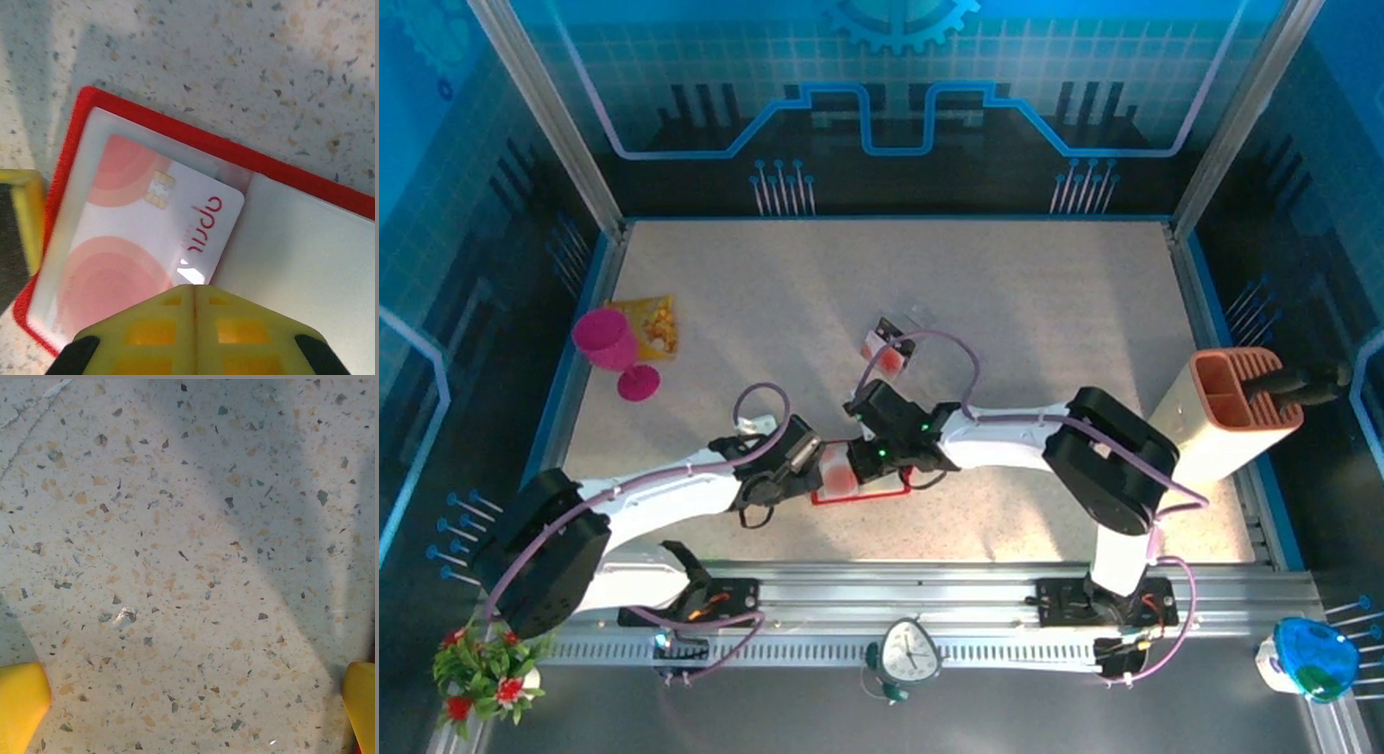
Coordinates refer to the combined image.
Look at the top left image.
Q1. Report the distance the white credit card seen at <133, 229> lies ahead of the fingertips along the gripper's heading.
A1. 0.022 m

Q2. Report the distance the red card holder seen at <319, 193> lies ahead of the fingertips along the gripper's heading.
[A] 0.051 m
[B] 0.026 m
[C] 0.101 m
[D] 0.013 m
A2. D

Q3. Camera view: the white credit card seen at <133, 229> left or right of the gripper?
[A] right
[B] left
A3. B

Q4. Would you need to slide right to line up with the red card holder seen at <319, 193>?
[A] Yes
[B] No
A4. A

